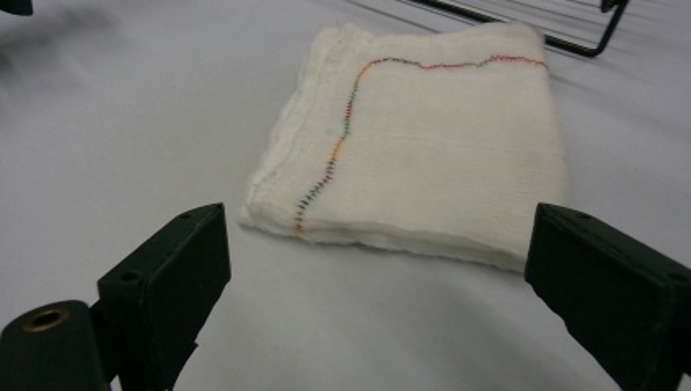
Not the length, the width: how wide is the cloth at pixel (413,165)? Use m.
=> The estimated width of the cloth at pixel (413,165) is 0.141 metres.
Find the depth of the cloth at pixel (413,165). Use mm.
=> The cloth at pixel (413,165) has a depth from the camera of 156 millimetres.
